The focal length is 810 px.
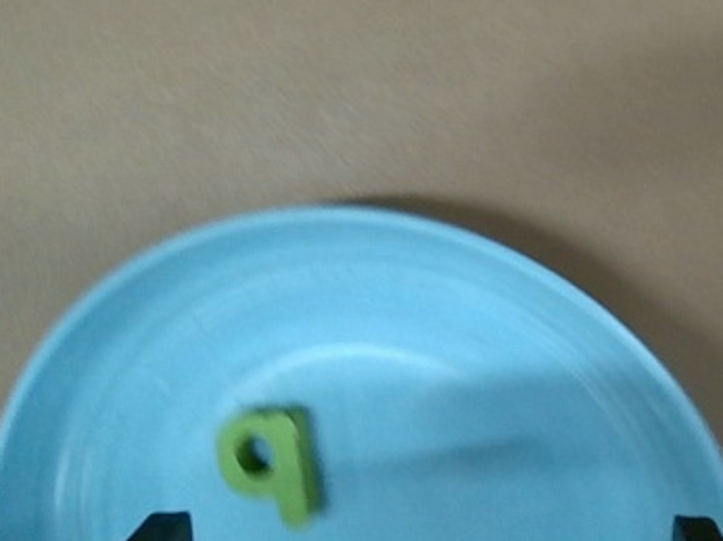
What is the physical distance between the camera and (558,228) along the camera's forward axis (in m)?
0.20

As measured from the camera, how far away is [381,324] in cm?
21.2

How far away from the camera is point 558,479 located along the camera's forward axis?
206mm

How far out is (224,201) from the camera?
22.5 cm

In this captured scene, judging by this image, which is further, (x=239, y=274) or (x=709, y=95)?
(x=239, y=274)

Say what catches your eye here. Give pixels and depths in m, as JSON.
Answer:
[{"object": "bright blue plate", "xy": [498, 362], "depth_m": 0.204}]

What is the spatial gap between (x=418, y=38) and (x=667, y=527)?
0.451 ft

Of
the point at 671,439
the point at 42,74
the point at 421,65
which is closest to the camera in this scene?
the point at 671,439

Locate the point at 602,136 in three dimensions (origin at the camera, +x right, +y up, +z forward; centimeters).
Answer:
(6.0, 3.3, 19.3)

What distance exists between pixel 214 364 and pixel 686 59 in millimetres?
146

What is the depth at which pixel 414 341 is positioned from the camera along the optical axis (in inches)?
8.30

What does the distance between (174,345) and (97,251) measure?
0.04 meters

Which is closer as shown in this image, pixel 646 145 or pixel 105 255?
pixel 646 145

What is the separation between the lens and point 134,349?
0.746ft

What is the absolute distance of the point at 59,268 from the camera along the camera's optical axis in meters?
0.24

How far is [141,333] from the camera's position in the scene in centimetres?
22.5

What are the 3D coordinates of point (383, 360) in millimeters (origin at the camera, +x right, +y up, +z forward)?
(6, -23, 214)

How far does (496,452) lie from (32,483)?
0.13 metres
